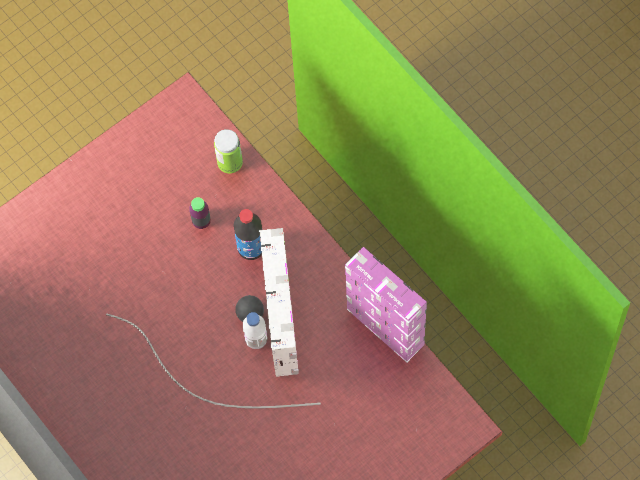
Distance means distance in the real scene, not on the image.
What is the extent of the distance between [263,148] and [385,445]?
1.395 m

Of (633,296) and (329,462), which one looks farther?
(633,296)

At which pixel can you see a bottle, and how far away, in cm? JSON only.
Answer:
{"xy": [199, 213], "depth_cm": 489.4}

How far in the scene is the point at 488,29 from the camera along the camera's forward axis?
6.028 metres

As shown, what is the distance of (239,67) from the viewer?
19.698 ft

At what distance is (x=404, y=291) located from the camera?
4.585 metres

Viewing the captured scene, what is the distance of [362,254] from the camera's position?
4620 mm

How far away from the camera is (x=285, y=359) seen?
4719 millimetres

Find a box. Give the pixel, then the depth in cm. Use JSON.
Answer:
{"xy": [279, 302], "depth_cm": 468.6}

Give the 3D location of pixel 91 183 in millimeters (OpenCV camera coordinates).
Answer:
(-550, -136, 5021)

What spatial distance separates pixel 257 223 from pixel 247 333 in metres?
0.255

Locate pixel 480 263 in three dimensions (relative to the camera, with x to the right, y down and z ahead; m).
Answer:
(0.405, 0.059, 5.256)

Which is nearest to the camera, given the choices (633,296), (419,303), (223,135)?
(419,303)

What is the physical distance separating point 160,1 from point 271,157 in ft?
1.972

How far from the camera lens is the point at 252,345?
4.832m

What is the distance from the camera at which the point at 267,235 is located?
4.748 metres

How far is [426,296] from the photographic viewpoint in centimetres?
572.7

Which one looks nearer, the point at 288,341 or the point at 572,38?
the point at 288,341

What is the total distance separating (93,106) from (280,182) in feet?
3.728
